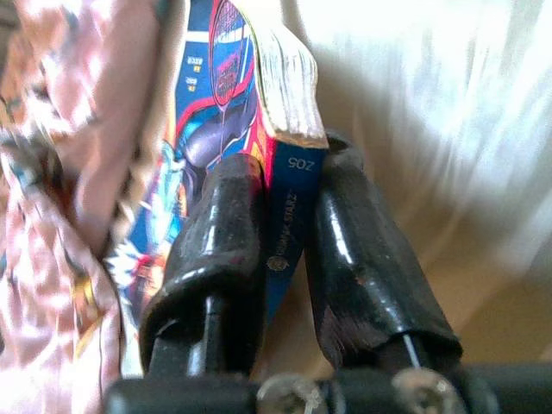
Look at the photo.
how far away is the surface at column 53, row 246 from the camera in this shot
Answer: About 302 mm from the camera.
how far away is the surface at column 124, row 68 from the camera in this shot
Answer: About 283 mm from the camera.
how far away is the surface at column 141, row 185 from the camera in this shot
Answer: About 278 mm from the camera.
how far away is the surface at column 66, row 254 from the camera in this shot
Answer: About 299 mm from the camera.
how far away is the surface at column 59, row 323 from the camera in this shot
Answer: About 287 mm from the camera.
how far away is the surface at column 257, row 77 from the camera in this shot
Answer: About 81 mm from the camera.
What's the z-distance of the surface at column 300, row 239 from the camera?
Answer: The camera is 77 mm from the surface at column 300, row 239.
